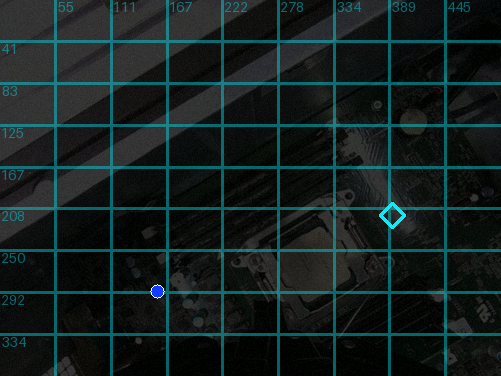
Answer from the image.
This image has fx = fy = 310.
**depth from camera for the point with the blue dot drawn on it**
Around 229 millimetres.

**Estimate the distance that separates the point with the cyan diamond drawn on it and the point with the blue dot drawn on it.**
Around 181 millimetres.

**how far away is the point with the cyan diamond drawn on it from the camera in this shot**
Around 224 millimetres.

